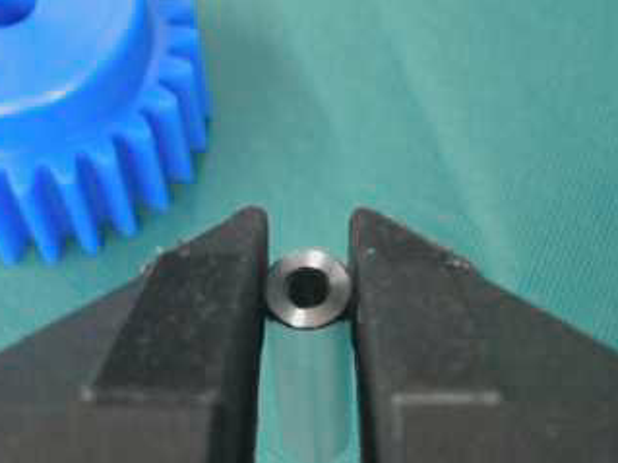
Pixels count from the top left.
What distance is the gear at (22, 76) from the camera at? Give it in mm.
roughly 259 millimeters
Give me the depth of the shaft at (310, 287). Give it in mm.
roughly 152 millimeters
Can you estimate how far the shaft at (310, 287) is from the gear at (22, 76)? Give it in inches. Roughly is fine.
roughly 5 inches
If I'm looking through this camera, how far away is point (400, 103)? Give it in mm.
roughly 305 millimeters
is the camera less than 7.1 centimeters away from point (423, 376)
no
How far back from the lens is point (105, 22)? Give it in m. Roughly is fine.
roughly 0.27 meters
